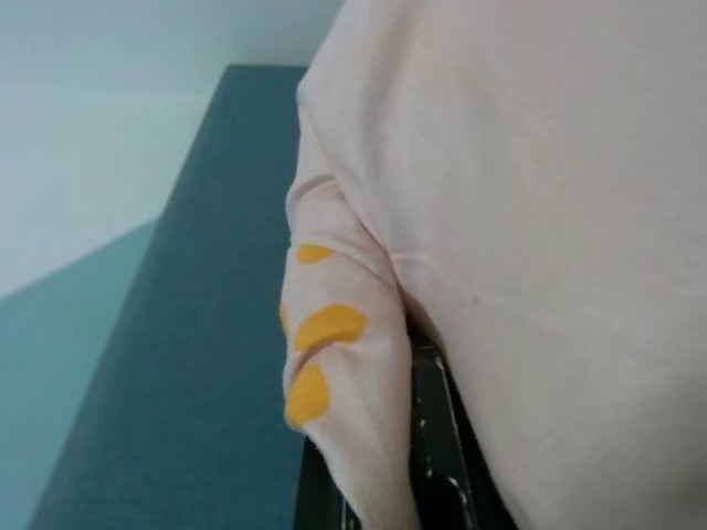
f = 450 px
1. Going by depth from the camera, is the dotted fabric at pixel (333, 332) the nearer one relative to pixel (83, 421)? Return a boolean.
True
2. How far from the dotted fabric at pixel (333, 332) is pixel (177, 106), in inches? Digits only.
35
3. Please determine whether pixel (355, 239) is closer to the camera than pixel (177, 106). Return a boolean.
True
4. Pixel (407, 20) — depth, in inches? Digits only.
4
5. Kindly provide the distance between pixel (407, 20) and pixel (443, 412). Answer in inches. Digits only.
3
